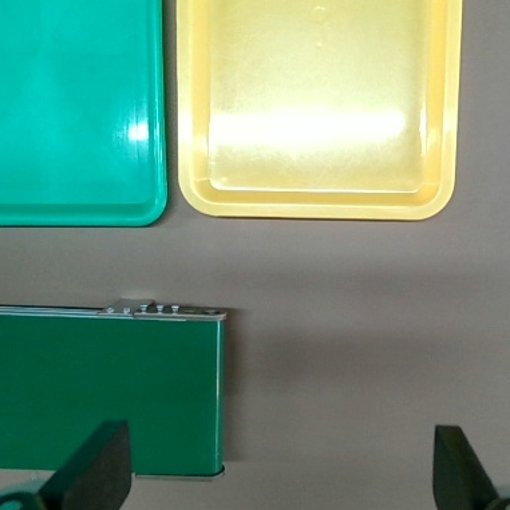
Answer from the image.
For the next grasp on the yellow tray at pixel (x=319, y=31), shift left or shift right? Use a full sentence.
In this image, the yellow tray at pixel (x=319, y=31) sits on the gripper's right.
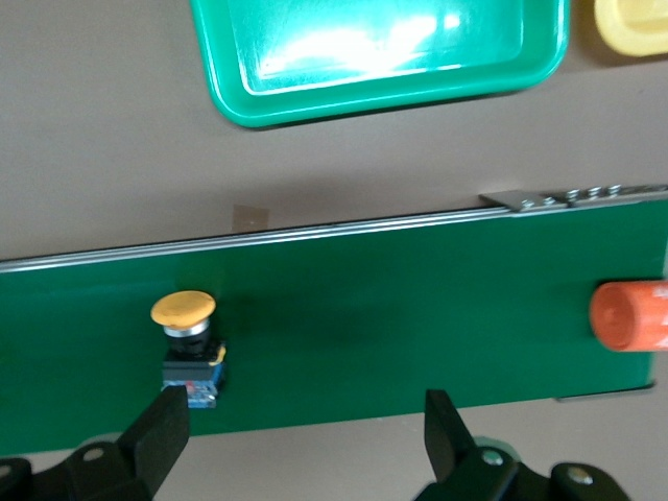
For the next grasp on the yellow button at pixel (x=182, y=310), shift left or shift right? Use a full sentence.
In this image, the yellow button at pixel (x=182, y=310) sits on the gripper's left.
